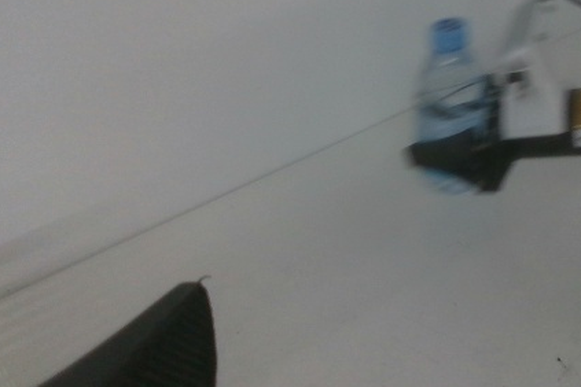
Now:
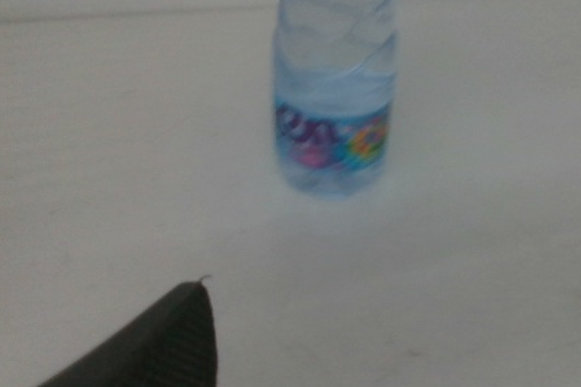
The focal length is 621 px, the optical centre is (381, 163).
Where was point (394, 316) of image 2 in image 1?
out of view
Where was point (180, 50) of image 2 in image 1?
[208, 241]
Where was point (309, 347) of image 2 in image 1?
out of view
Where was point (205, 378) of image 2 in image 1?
on the gripper
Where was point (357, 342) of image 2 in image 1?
out of view
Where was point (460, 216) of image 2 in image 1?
[444, 328]
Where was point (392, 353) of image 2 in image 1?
out of view
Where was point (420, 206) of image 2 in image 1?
[415, 329]
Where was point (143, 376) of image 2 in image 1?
on the gripper
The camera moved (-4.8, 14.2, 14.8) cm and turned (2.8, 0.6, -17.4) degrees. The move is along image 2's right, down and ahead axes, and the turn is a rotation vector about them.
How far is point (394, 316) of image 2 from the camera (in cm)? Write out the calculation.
Same point in image 1: out of view, so can't triangulate
Depth by eye: about 30.4 cm
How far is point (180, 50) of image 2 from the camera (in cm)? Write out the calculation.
Same point in image 1: (208, 241)
Lens distortion: small
Corrected for the turn = (208, 241) rotated by (-2.8, -0.6, 17.4) degrees = (180, 215)
Parallax in y = 215 - 50 = 165 px
Pixels from centre = 215 - 163 = 52 px
Depth = (focal length * move down - pixels from centre * move ahead) / parallax = (621 * 14.2 - 52 * 14.8) / 165 = (8818.2 - 769.6) / 165 = 8048.6 / 165 = 48.8 cm
